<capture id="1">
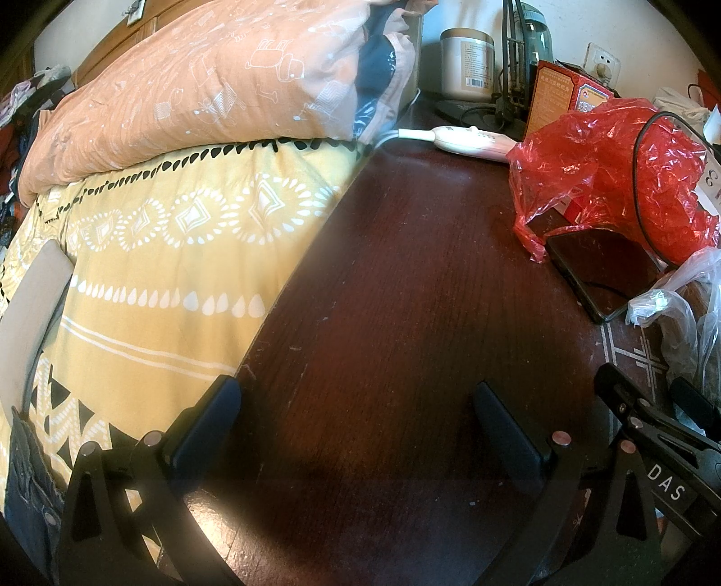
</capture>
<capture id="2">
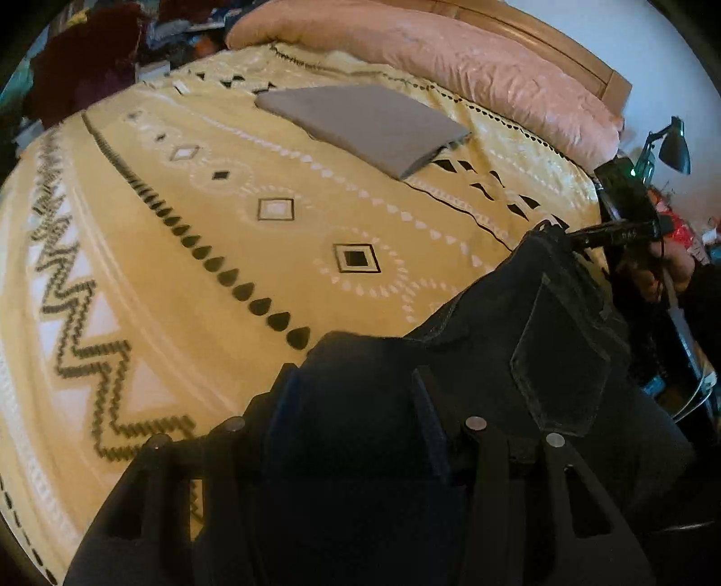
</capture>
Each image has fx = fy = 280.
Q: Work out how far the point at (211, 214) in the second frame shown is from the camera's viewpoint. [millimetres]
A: approximately 240mm
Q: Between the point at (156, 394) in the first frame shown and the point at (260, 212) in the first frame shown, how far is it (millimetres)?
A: approximately 186mm
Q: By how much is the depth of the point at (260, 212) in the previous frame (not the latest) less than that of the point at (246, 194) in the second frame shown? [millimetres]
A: 38mm
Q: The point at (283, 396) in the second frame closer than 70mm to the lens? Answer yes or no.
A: no
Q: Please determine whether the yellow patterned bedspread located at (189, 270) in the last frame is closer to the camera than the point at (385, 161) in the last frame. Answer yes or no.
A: yes
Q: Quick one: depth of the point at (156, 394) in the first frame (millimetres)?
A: approximately 178mm
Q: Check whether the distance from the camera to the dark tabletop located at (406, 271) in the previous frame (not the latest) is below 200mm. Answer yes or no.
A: yes
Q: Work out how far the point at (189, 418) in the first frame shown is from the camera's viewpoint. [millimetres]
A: approximately 67mm
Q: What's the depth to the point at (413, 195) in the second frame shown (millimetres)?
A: approximately 338mm
